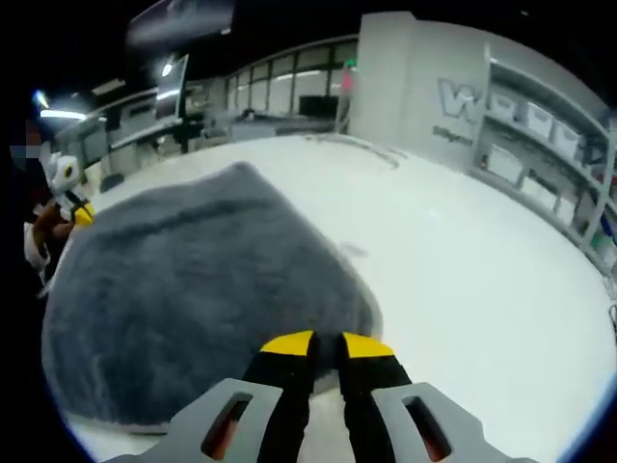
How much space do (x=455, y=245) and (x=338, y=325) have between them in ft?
0.685

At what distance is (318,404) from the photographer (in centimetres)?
8.7

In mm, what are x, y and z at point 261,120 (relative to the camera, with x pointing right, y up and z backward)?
(-772, 1566, -2253)

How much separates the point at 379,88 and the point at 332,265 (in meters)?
3.011

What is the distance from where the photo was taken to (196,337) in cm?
9.8

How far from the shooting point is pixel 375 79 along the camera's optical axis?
211.9cm

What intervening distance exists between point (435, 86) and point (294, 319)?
10.125 ft

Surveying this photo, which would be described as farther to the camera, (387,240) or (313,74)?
(313,74)

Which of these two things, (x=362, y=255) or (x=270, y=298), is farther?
(x=362, y=255)

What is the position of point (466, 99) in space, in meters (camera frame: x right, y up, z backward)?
(1.845, 1.787, -1.631)

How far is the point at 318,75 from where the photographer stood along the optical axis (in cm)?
322.1

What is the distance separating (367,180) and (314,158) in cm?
19.0

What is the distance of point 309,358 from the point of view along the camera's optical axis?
3.35 inches

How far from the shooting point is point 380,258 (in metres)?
0.199

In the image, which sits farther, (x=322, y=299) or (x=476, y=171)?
(x=476, y=171)

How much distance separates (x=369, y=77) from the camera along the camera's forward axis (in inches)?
84.48

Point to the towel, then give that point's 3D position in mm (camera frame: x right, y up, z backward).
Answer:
[193, 289], at (-93, -36, -125)

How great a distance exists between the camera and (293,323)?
0.117 metres
